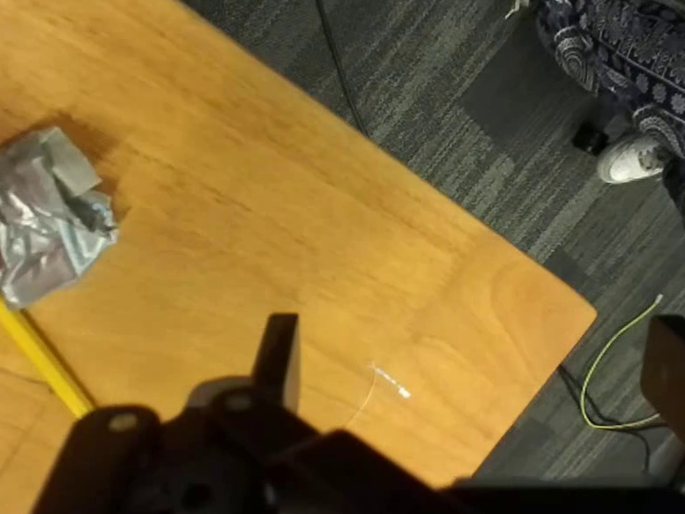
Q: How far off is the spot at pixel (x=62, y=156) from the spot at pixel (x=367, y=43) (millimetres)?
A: 1058 millimetres
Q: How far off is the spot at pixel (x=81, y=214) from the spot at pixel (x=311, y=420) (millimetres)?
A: 153 millimetres
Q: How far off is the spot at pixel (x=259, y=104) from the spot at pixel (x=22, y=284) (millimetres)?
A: 99 millimetres
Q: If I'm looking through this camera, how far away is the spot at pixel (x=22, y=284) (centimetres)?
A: 20.9 centimetres
